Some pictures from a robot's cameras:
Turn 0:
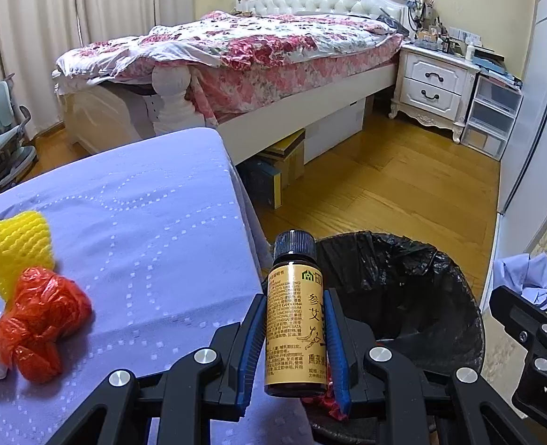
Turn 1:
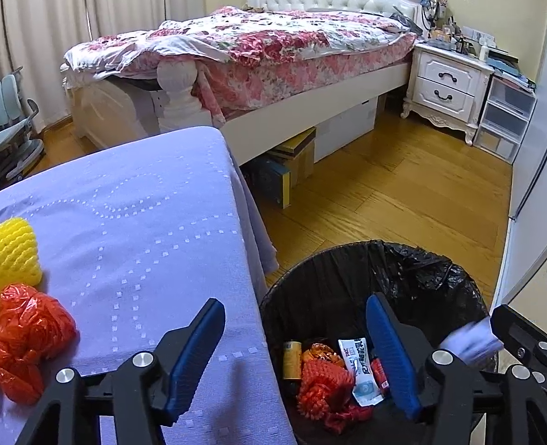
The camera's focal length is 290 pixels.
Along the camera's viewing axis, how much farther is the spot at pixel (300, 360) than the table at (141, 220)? 119 mm
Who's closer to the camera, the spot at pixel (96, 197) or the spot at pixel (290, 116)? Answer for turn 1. The spot at pixel (96, 197)
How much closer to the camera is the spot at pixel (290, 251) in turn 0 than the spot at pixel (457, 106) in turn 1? 1302 mm
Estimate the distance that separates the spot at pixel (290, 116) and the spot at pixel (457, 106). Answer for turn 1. 1227 mm
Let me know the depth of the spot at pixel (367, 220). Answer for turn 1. 1041 mm
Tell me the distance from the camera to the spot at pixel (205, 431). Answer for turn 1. 100 mm
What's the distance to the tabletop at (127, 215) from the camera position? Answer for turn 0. 222 mm
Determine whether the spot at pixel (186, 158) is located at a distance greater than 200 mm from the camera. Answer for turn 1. Yes
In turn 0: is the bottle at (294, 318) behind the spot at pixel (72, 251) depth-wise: No
